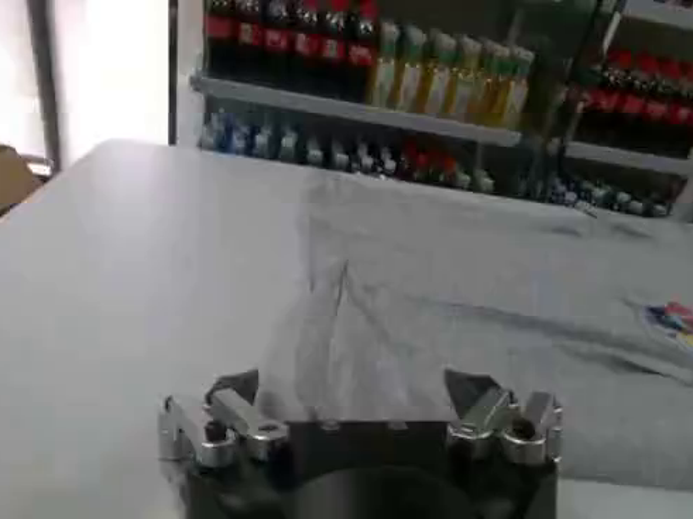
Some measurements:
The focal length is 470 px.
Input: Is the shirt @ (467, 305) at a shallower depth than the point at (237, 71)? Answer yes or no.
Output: Yes.
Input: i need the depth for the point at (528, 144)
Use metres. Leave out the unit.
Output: 1.280
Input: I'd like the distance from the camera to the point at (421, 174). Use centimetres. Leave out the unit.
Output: 131.6
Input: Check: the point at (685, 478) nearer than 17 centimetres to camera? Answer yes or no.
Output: No.
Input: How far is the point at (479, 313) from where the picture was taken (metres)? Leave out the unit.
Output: 0.333
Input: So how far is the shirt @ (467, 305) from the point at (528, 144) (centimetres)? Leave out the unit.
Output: 107.9
